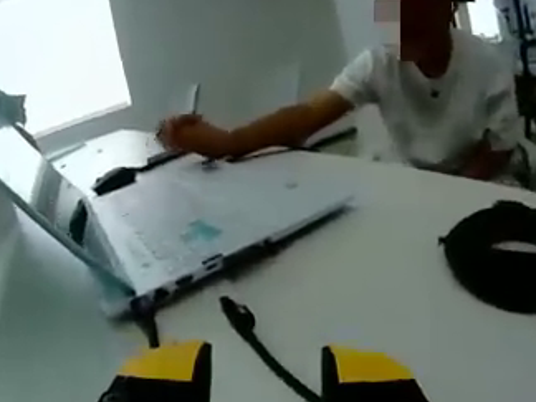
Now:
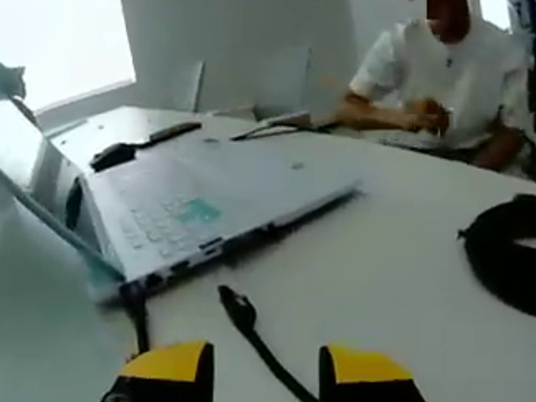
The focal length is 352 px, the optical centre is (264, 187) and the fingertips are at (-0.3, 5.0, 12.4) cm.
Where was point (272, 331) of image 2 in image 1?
[272, 336]
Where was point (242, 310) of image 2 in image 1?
[242, 317]
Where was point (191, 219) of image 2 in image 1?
[193, 238]
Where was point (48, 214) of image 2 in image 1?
[61, 236]
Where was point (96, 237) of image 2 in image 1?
[106, 256]
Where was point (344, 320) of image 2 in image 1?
[340, 323]
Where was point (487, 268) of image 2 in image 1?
[466, 271]
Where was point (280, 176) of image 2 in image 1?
[275, 194]
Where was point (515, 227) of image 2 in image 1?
[494, 231]
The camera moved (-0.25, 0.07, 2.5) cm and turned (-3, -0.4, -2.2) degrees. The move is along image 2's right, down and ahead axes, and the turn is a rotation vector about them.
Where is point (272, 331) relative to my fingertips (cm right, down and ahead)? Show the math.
In image 1: (272, 336)
Lens distortion: too large to triangulate
Depth by eye ≈ 19.6 cm
Right of the camera ≈ 0.5 cm
Down from the camera ≈ 8.5 cm
From the fingertips = (right, down, depth) − fingertips = (0.5, 8.5, 19.6) − (-0.3, 5.0, 12.4) = (0.8, 3.5, 7.2) cm
Between the fingers? no
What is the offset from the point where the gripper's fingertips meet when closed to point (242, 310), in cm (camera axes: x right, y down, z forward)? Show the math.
In image 1: (242, 317)
Lens distortion: too large to triangulate
Depth by eye ≈ 20.4 cm
Right of the camera ≈ -1.3 cm
Down from the camera ≈ 7.4 cm
From the fingertips = (right, down, depth) − fingertips = (-1.3, 7.4, 20.4) − (-0.3, 5.0, 12.4) = (-1.0, 2.4, 8.0) cm
Between the fingers? no
